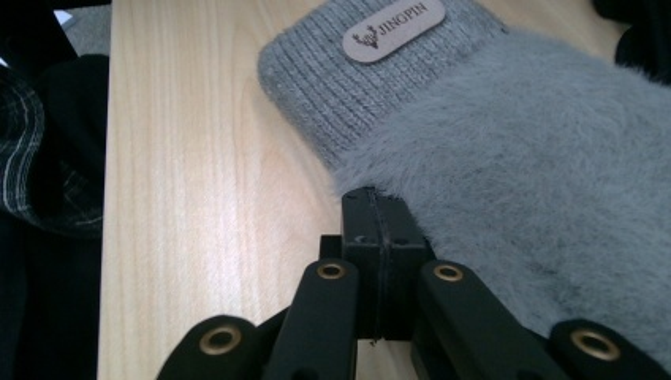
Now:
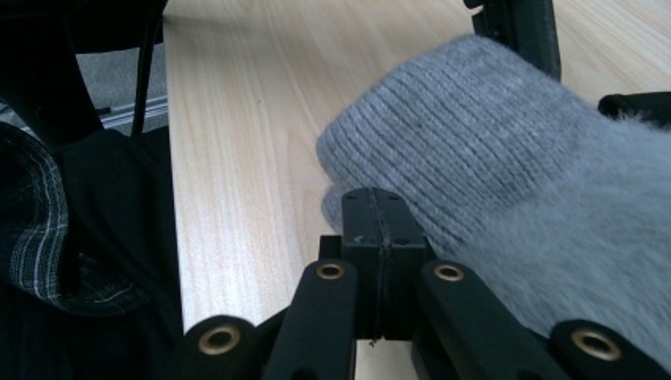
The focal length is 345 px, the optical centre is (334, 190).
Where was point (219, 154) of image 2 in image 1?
[159, 48]
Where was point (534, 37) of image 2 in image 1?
moved
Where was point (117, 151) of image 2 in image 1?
[81, 71]
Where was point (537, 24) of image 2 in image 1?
moved
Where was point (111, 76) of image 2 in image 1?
hidden
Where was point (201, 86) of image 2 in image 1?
out of view
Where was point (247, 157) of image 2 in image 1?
[189, 49]
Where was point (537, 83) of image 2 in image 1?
moved
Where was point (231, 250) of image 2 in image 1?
[161, 141]
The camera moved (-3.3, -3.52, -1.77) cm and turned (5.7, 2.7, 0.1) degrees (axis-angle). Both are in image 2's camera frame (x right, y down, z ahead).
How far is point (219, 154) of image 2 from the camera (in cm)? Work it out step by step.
In image 1: (159, 48)
Lens distortion: small
With the camera's turn undone = (159, 48) rotated by (-5.7, -2.7, -0.1) degrees = (144, 84)
Parallax in x = 144 - 219 = -75 px
Pixels from centre = 144 - 334 = -190 px
Depth = (focal length × move right - pixels from centre × move ahead) / parallax = (345 × (-3.3) - (-190) × (-1.77)) / (-75) = (-1138.5 - 336.3) / (-75) = -1474.8 / (-75) = 19.7 cm
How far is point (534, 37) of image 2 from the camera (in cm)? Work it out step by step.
In image 1: it moved, so can't triangulate
Depth by eye ≈ 12.3 cm
